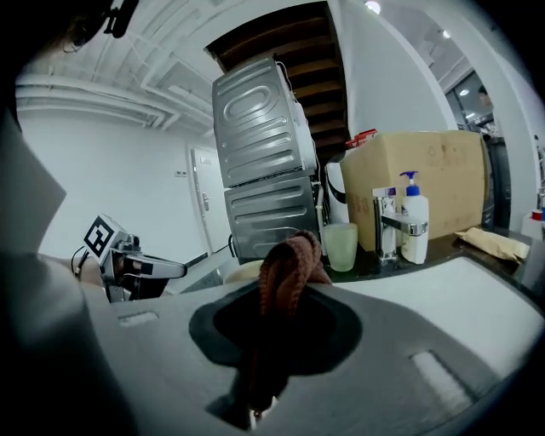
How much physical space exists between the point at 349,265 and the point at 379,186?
0.830ft

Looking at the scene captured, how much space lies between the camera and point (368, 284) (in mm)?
209

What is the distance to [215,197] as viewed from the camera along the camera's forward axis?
2498 mm

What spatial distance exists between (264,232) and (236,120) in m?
0.673

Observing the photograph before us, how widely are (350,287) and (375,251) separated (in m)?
0.134

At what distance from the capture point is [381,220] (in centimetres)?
25.0

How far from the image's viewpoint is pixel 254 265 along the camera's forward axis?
0.281 meters

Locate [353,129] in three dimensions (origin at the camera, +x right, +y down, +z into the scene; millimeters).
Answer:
(1171, -1273, 1551)

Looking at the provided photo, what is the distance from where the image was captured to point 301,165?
580mm

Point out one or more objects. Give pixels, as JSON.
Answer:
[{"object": "tap", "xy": [393, 229]}, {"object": "cloth", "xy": [289, 272]}]

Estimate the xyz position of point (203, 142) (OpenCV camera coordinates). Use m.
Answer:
(-1.504, -1.520, 2.305)

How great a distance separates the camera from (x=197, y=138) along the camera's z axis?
2.150 metres

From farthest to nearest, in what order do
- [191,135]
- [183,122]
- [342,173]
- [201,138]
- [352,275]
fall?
[201,138]
[191,135]
[183,122]
[342,173]
[352,275]

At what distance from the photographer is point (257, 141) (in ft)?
2.041

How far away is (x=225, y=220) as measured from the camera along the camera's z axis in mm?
2682

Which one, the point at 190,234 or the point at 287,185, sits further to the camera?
the point at 190,234

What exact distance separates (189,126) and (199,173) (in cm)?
96.3

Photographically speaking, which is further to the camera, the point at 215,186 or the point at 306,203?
the point at 215,186
